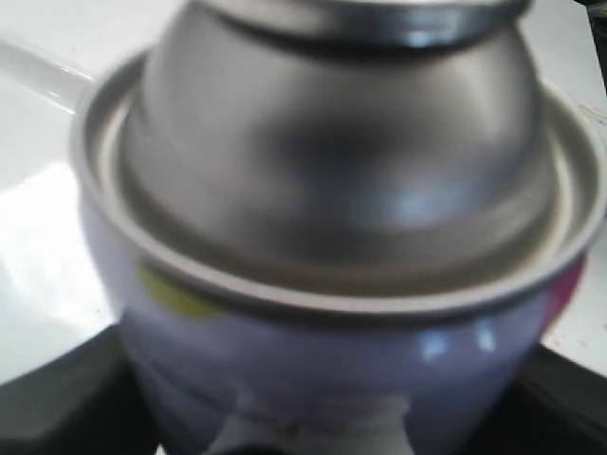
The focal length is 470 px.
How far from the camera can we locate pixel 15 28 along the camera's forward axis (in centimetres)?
22.9

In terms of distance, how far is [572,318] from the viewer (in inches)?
8.96

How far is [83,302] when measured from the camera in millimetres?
161

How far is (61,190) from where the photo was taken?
0.184 metres

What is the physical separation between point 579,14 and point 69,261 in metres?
0.530

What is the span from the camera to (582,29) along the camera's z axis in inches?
18.19

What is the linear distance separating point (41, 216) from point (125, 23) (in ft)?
0.435

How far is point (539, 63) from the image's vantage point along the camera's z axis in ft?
1.261

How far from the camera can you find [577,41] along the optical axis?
1.438 ft

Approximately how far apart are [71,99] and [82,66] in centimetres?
2.2

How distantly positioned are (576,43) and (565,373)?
45.2cm

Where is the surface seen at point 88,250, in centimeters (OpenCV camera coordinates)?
(-7.7, 1.6, 17.0)

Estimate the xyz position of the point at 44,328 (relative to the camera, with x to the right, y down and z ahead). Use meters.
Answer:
(-0.083, 0.040, 0.153)

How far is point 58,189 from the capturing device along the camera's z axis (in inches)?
7.22

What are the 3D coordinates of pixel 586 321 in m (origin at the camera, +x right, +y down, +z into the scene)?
(0.138, 0.056, 0.229)

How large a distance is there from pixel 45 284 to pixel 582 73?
42.8 cm

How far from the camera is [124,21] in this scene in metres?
0.258
